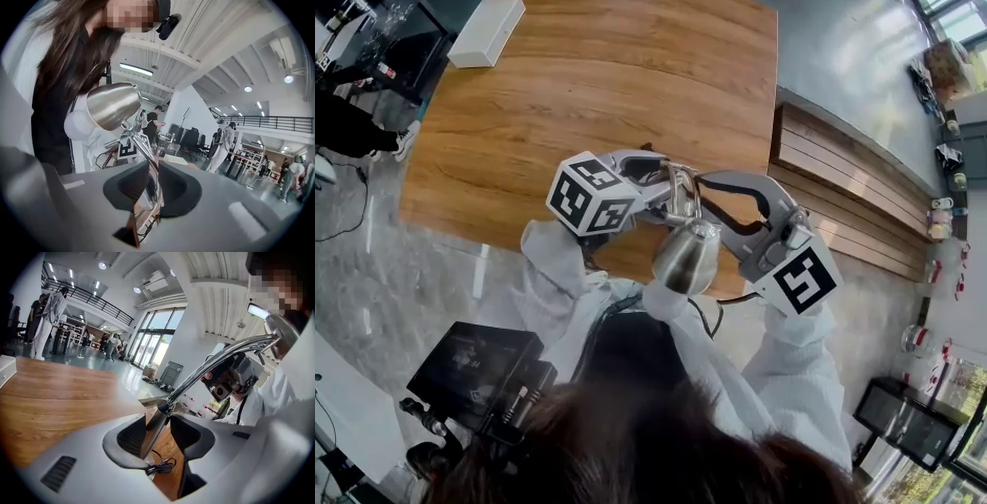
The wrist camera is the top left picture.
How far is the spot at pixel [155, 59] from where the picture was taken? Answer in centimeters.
About 179 centimetres.
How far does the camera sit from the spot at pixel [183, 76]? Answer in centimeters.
About 215 centimetres.
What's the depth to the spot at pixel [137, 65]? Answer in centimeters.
About 230 centimetres.
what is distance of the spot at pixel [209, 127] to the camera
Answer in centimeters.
About 404 centimetres.
